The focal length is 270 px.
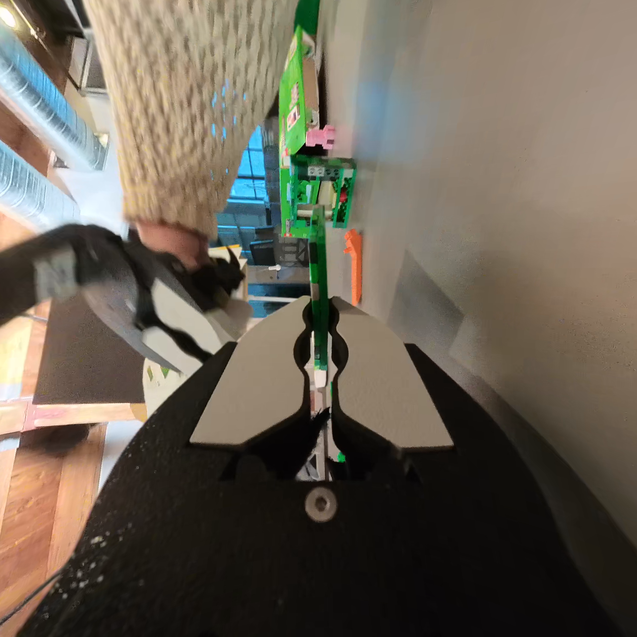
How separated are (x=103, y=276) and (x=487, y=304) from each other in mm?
236

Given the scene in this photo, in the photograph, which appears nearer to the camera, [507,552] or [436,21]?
[507,552]

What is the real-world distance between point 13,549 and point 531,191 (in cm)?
459.8

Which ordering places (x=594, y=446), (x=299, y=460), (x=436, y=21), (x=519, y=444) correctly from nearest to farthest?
(x=594, y=446)
(x=519, y=444)
(x=436, y=21)
(x=299, y=460)

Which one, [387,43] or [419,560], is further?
[387,43]

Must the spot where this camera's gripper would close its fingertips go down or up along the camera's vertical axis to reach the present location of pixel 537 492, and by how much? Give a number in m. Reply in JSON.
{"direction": "down", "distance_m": 0.045}

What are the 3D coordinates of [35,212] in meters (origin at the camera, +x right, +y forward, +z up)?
(-2.345, 2.216, 0.882)

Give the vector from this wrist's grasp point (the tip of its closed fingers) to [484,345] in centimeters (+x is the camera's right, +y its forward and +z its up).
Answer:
(6.1, -4.5, -1.9)

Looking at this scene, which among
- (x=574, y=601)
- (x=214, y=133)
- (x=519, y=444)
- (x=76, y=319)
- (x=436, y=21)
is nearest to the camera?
(x=574, y=601)

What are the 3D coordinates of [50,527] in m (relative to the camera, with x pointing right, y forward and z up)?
(-3.034, 3.031, -2.365)

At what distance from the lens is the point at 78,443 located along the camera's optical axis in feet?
10.768

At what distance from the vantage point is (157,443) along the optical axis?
0.207ft

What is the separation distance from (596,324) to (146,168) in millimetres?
245

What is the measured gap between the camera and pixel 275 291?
4.348 metres

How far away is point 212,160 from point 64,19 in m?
5.001

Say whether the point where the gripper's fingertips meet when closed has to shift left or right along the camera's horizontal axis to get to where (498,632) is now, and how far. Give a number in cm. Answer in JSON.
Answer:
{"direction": "right", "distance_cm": 2.4}

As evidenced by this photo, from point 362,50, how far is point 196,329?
0.943 feet

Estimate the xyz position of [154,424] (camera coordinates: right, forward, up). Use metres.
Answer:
(-0.041, 0.068, -0.027)

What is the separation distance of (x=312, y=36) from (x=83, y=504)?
4.723 meters

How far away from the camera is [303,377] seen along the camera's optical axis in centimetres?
8.1

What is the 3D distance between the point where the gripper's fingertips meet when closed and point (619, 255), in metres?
0.108

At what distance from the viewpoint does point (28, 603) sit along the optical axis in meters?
2.796

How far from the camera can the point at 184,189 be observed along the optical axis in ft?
0.645

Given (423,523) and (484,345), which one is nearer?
(423,523)

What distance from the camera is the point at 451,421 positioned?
69 mm

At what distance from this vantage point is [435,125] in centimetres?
12.8

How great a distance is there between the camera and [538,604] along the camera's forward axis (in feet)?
0.128
